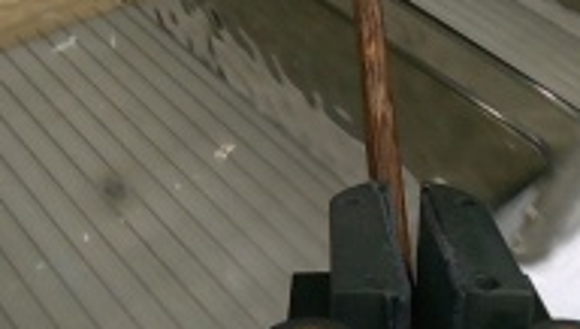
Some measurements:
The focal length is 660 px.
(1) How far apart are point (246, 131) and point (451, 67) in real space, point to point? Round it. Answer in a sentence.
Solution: Point (451, 67) lies at a distance from point (246, 131) of about 10 cm.
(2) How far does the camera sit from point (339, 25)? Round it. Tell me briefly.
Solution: The depth of point (339, 25) is 23 cm.
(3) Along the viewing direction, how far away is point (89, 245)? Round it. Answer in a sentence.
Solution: The distance between the camera and point (89, 245) comes out to 24 cm.
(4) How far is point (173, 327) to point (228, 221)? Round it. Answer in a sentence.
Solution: A straight line from point (173, 327) to point (228, 221) would be 5 cm long.
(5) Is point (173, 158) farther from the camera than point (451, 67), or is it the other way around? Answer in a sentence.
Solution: From the camera's viewpoint, the farther of point (173, 158) and point (451, 67) is point (173, 158).
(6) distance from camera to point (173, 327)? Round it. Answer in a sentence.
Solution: The estimated depth of point (173, 327) from the camera is 22 cm.
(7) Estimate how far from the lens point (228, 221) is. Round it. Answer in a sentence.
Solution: From where the picture was taken, point (228, 221) is about 25 cm away.
